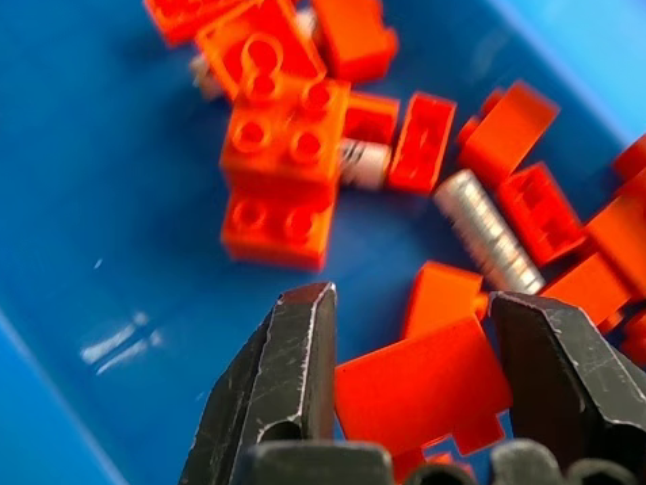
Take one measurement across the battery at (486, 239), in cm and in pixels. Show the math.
Physical span ≈ 1.5 cm
Endpoints: (469, 251), (507, 225)
Span in pixels = sqrt((507 - 469)^2 + (251 - 225)^2) = 46 px
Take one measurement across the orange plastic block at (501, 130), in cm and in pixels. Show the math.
Physical span ≈ 2.1 cm
Endpoints: (482, 116), (528, 151)
Span in pixels = sqrt((528 - 482)^2 + (151 - 116)^2) = 58 px
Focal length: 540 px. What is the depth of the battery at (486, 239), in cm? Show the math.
Distance from the camera = focal length * physical span / span in pixels = 540 * 1.5 / 46 = 17.6 cm
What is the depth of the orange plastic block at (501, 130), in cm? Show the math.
Distance from the camera = focal length * physical span / span in pixels = 540 * 2.1 / 58 = 19.6 cm
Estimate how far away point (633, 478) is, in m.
0.06
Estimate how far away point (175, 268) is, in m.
0.17
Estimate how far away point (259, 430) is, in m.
0.06
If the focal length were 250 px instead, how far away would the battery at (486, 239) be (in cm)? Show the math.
Distance from the camera = focal length * physical span / span in pixels = 250 * 1.5 / 46 = 8.2 cm
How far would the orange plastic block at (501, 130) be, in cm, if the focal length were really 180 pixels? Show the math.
Distance from the camera = focal length * physical span / span in pixels = 180 * 2.1 / 58 = 6.5 cm
